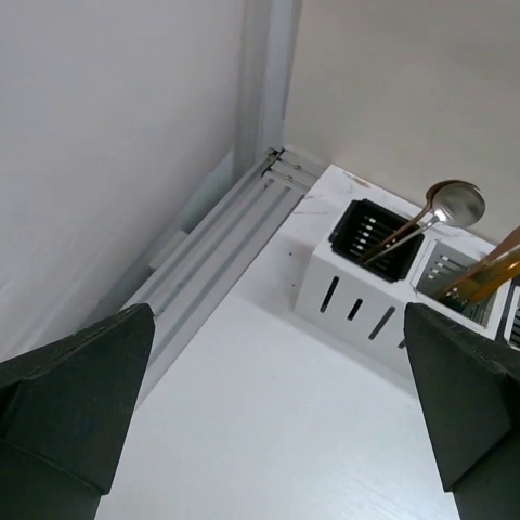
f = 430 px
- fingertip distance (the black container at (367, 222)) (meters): 0.348
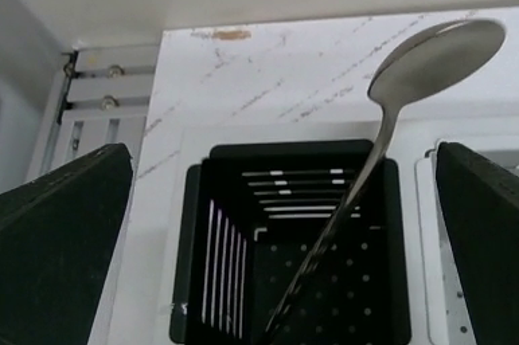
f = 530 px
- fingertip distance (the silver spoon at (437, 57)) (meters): 0.064
